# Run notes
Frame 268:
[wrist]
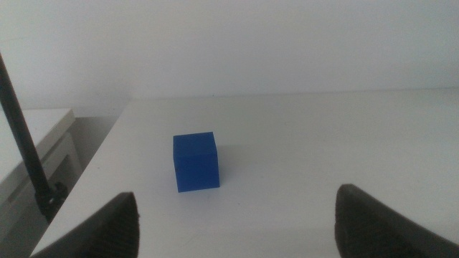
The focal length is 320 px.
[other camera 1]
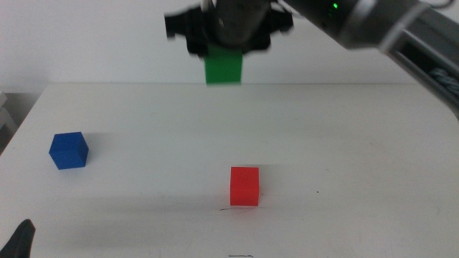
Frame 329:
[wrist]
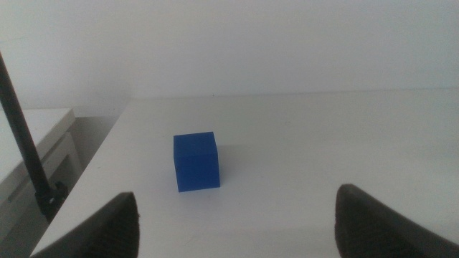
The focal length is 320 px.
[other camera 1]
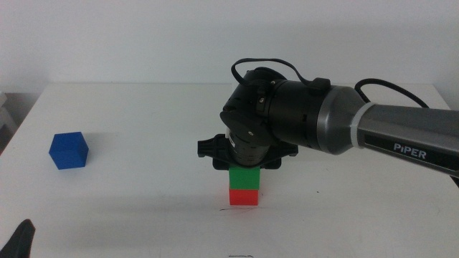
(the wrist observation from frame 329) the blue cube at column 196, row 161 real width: 5 cm
